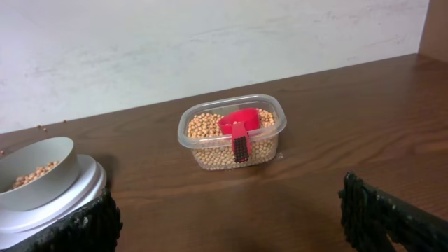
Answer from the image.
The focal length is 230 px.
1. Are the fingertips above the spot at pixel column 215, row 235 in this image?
Yes.
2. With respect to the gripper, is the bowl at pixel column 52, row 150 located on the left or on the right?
Left.
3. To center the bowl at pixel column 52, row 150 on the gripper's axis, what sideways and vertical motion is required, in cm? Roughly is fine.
Left by 28 cm, down by 12 cm.
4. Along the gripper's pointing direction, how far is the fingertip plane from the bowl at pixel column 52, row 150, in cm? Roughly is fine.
Approximately 24 cm.
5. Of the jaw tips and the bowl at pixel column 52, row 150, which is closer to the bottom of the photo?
The jaw tips.
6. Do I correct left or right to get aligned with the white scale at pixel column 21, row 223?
Left.
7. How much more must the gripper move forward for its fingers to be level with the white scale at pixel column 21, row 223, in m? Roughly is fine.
Approximately 0.14 m.
